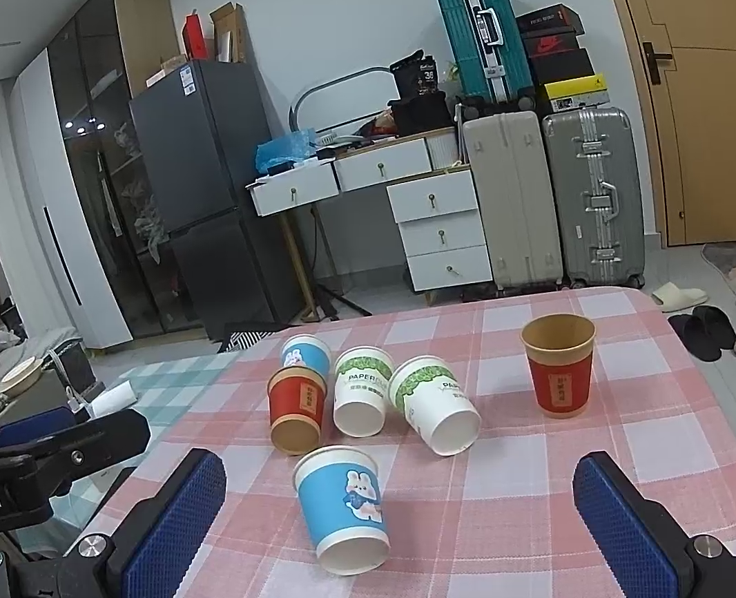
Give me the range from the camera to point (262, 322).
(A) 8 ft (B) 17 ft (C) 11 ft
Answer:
A
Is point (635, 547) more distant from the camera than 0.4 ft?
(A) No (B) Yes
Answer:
A
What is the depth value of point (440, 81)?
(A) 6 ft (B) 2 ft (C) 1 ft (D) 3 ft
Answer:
A
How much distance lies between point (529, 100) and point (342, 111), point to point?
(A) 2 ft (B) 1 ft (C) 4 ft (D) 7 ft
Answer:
C
